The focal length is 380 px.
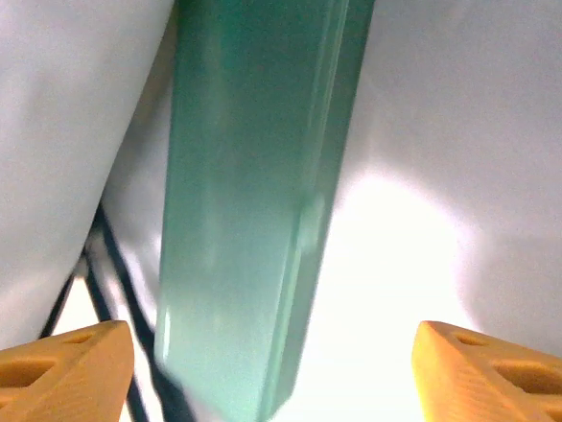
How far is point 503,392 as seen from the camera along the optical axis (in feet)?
0.205

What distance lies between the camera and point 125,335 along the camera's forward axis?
9.1 centimetres

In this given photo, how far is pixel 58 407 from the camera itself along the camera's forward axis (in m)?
0.064

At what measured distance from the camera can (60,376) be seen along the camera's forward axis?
66mm

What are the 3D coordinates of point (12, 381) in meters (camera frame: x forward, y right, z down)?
(0.072, -0.052, 0.033)

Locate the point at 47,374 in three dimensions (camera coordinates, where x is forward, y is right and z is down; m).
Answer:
(0.066, -0.042, 0.029)

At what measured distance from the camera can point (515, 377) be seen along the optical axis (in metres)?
0.074

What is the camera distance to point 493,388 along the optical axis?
0.064 meters

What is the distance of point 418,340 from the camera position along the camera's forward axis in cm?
9.3

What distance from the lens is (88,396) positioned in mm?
74

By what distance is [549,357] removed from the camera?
7.4 cm

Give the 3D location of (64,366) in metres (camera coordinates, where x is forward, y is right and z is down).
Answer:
(0.068, -0.040, 0.029)
